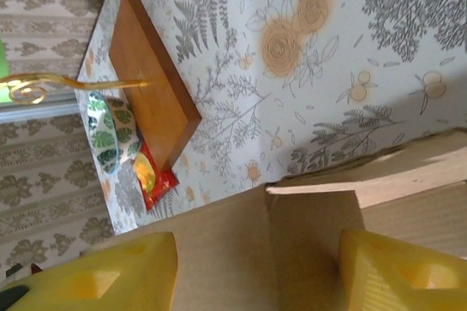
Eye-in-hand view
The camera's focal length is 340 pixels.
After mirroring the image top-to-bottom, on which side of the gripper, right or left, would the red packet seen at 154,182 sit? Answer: left
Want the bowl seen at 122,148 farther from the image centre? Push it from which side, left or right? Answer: right
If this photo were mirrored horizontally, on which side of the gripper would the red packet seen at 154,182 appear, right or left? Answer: right
